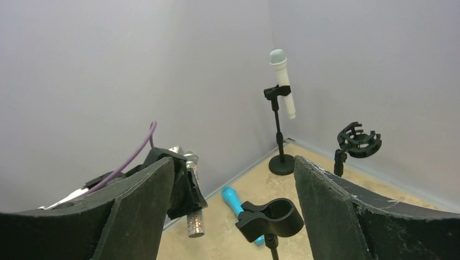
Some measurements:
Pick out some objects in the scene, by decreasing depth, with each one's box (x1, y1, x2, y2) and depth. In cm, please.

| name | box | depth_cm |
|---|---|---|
| black microphone stand | [264, 85, 295, 176] | 88.7 |
| blue microphone | [221, 186, 264, 246] | 77.4 |
| white microphone | [270, 49, 296, 119] | 67.7 |

